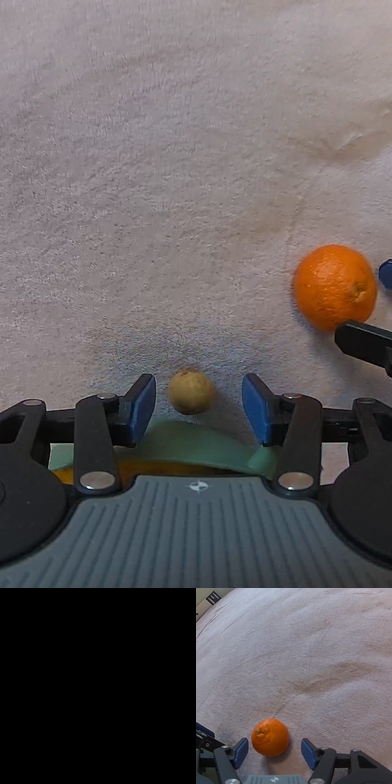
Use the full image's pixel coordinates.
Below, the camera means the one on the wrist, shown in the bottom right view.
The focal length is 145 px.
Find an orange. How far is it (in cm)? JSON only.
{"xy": [270, 737], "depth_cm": 16.2}
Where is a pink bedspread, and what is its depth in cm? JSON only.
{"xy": [316, 654], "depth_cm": 20.8}
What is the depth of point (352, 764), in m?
0.068
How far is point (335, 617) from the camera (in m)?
0.214
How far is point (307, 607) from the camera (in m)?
0.272
